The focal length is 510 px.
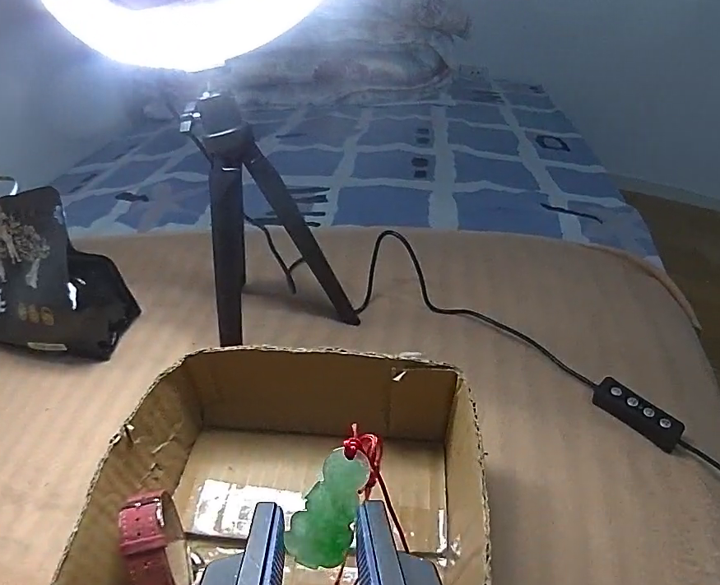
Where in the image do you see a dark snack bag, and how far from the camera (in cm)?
(26, 275), 35.2 cm

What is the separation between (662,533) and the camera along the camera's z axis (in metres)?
0.23

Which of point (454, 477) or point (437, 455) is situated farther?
point (437, 455)

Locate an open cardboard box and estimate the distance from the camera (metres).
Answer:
(133, 448), 0.233 metres

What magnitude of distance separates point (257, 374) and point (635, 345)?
300 millimetres

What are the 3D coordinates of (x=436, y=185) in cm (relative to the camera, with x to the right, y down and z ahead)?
(10.1, -14.3, 65.6)

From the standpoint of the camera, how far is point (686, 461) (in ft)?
0.89

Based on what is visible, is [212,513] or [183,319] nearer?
[212,513]

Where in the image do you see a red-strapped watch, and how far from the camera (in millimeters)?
(149, 546), 179 millimeters

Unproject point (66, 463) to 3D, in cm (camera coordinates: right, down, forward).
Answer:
(-19.8, 10.9, 28.5)

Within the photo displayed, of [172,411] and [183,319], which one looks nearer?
[172,411]

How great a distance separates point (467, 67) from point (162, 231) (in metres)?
1.13

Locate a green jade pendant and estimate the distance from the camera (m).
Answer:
(325,507), 0.114 m

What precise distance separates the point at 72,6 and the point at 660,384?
49.7cm

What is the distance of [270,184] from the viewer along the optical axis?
1.098 feet

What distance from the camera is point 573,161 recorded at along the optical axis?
773mm

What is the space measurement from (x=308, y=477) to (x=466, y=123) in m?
0.81

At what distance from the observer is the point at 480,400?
0.33 meters

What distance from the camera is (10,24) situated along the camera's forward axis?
67.5 centimetres

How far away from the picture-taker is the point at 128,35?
0.886 ft

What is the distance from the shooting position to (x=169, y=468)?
26.1cm

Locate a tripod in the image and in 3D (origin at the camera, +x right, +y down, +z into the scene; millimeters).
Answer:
[233, 223], at (-81, -46, 321)
